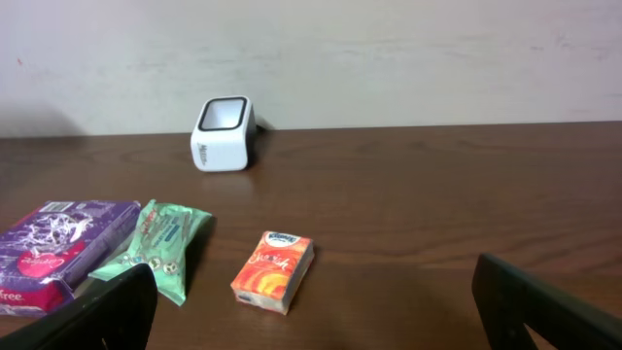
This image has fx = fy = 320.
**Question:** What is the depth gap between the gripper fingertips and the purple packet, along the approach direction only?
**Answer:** 16.5cm.

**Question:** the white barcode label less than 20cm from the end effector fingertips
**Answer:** No.

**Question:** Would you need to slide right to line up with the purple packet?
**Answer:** No.

